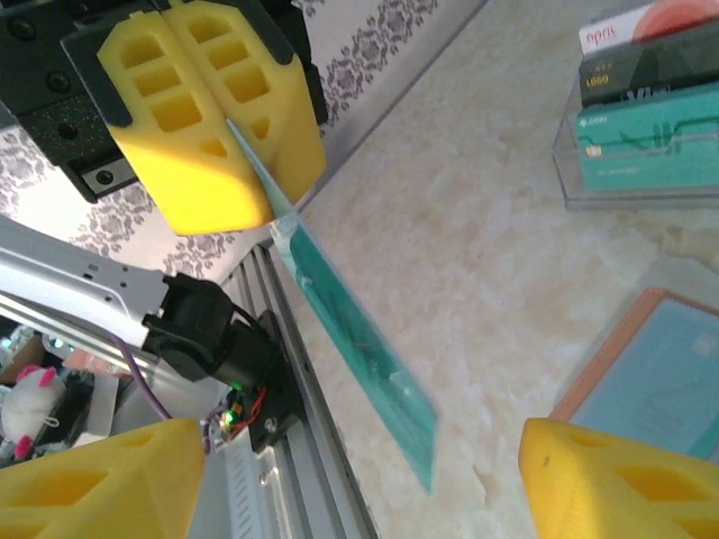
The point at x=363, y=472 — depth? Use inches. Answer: 13.4 in.
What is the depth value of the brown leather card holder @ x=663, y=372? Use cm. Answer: 22.9 cm.
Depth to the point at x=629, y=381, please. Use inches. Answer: 9.4 in.
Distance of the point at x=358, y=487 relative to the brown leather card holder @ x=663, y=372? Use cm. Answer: 22.4 cm.
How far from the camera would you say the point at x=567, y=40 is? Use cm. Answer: 46.3 cm.
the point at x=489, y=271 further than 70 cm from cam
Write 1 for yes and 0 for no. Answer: 0
